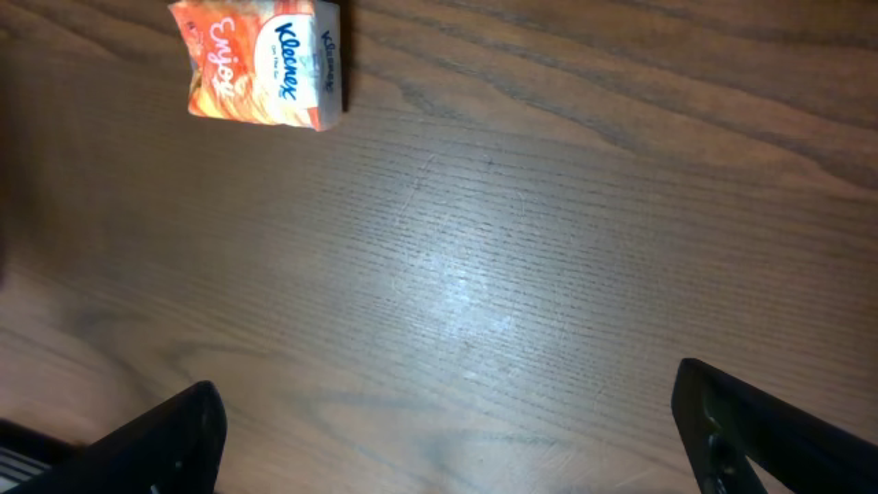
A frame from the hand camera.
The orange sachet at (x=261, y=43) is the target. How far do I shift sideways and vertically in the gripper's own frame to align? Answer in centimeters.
7.2 left and 7.1 up
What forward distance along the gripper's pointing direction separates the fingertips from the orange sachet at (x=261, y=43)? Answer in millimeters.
127
